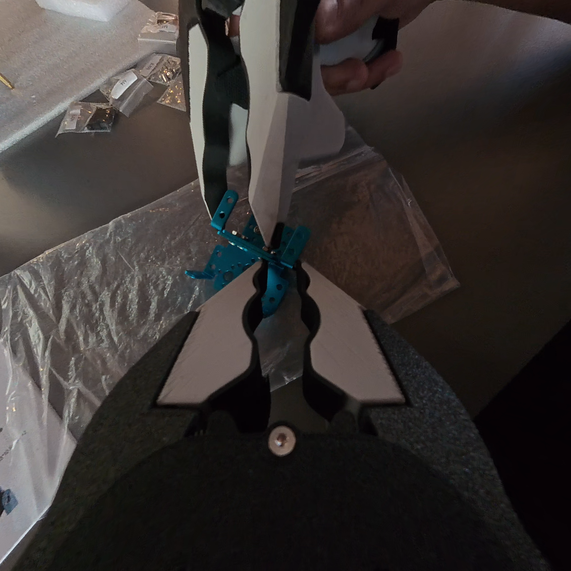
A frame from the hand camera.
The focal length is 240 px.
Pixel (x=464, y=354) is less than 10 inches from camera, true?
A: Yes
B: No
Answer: A
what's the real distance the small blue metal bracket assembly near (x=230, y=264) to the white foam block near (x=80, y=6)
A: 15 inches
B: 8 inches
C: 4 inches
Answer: A
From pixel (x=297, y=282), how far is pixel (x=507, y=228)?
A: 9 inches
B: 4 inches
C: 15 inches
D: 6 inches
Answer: D
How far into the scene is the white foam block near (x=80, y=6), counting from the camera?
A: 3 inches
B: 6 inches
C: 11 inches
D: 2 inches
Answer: C
